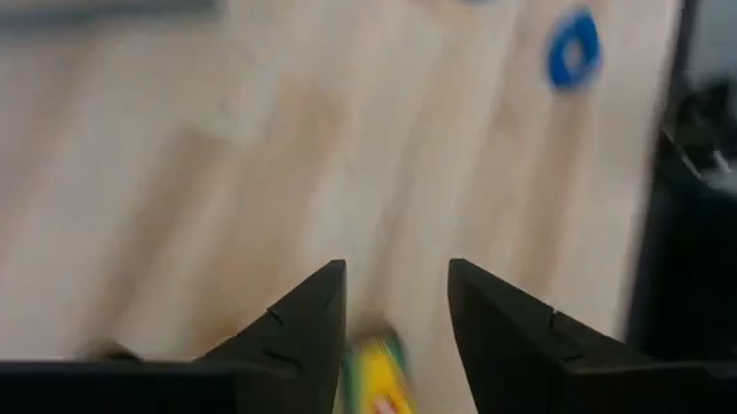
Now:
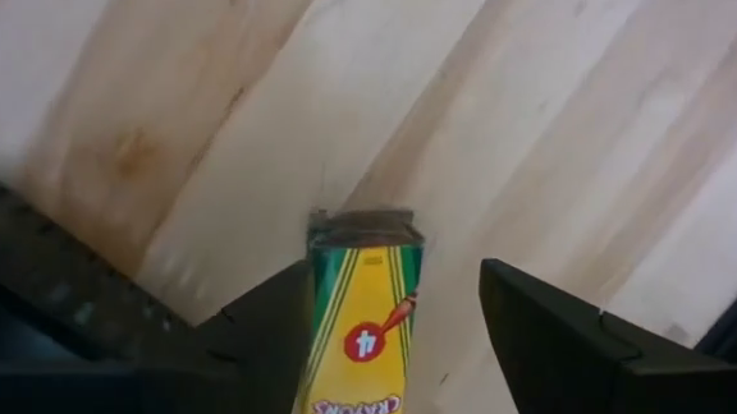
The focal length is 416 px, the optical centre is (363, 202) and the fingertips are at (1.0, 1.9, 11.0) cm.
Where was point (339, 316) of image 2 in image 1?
[367, 388]
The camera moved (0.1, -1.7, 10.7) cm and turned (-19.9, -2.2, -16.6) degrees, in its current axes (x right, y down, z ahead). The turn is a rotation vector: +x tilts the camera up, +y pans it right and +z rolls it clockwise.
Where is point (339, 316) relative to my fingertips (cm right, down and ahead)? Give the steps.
In image 1: (367, 388)
Lens distortion: small
Corrected for the turn = (367, 388) rotated by (19.9, 2.2, 16.6) degrees = (353, 231)
Shift in y = 231 - 316 = -85 px
Pixels from centre = 231 - 202 = 29 px
Depth = (focal length · move down - pixels from centre · move ahead) / shift = (416 · (-1.7) - 29 · 10.7) / (-85) = (-707.2 - 310.3) / (-85) = -1017.5 / (-85) = 12.0 cm
Right of the camera = (x - centre x) · depth / focal length = (339 - 363) · 12.0 / 416 = -0.7 cm
Down from the camera = (y - centre y) · depth / focal length = (316 - 202) · 12.0 / 416 = 3.3 cm
From the fingertips = (right, down, depth) - fingertips = (-0.7, 3.3, 12.0) - (1.0, 1.9, 11.0) = (-1.7, 1.4, 1.0) cm
Would closing now pinch that exact spot? maybe
